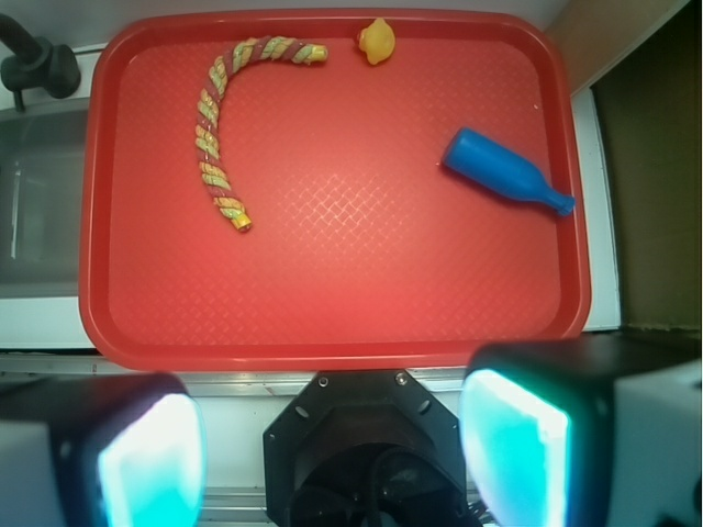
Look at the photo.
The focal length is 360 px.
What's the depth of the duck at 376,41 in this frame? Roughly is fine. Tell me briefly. Somewhere near 29 cm.
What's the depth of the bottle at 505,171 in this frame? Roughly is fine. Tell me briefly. Somewhere near 28 cm.
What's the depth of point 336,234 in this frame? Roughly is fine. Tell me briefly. Somewhere near 30 cm.
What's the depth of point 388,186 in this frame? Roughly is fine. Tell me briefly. Somewhere near 30 cm.
